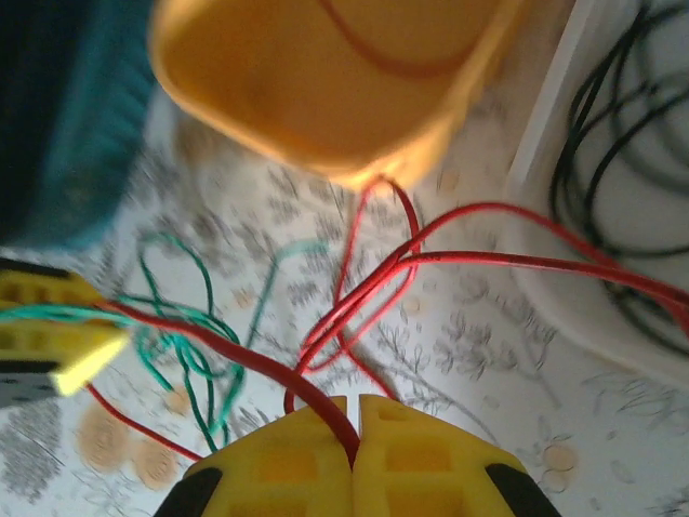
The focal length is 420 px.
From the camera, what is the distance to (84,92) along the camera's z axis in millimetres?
232

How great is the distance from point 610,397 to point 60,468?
311mm

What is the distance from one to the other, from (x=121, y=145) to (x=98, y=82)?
0.04 m

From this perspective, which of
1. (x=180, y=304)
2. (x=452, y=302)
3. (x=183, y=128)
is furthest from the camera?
(x=183, y=128)

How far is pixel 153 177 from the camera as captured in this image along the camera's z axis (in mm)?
278

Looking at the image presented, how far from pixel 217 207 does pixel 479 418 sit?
0.19m

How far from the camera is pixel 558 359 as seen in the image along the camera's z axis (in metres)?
0.19

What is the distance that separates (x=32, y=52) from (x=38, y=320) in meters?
0.26

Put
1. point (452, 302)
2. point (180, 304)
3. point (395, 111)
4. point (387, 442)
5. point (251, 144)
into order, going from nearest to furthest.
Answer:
point (387, 442), point (251, 144), point (452, 302), point (395, 111), point (180, 304)

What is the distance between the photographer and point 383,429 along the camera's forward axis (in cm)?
7.4

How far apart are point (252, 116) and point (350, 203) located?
85mm

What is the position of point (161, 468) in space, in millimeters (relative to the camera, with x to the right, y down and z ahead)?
(-105, 120, 240)

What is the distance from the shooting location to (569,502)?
17.9 centimetres

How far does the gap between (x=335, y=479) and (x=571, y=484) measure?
6.66 inches

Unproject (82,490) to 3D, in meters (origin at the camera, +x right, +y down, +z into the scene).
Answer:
(-0.158, 0.140, 0.253)

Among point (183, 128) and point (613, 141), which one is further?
point (183, 128)

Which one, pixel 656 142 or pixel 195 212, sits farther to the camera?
pixel 195 212

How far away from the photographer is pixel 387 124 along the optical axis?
231mm

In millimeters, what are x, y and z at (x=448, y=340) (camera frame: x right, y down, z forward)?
(51, 40, 206)

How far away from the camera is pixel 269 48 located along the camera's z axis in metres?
0.26

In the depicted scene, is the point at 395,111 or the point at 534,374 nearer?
the point at 534,374

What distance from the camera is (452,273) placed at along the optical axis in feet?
0.69

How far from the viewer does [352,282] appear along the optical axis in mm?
226
